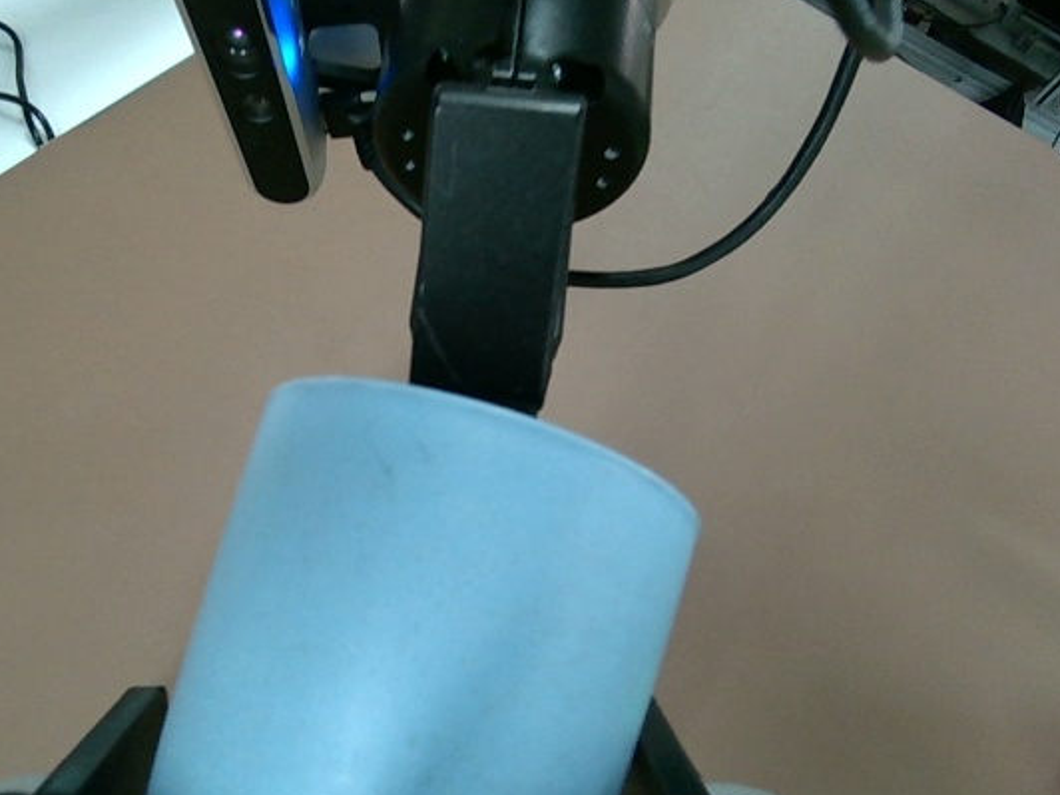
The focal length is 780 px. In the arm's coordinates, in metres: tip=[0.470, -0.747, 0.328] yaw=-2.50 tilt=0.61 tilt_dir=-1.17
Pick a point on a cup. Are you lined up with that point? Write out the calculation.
Cup: pixel (433, 660)
Going straight down, the gripper lands at: (388, 738)
Gap right in the picture ~ -0.001 m
Gap up in the picture ~ 0.001 m
Picture right, in the arm's axes = (cos(yaw), sin(yaw)) = (cos(-2.50), sin(-2.50)) = (-0.801, -0.598)
Picture up, in the arm's axes = (-sin(yaw), cos(yaw)) = (0.598, -0.801)
Move = gap right * picture right + gap up * picture up = -0.001 * (-0.801, -0.598) + 0.001 * (0.598, -0.801) = (0.001, 0.000) m
Goal = tip + move = (0.470, -0.747) + (0.001, 0.000) = (0.471, -0.747) m
Length of the move = sqrt(0.001**2 + 0.000**2) = 0.001 m
Lined up (within 0.02 m)? 0.001 < 0.02, so yes
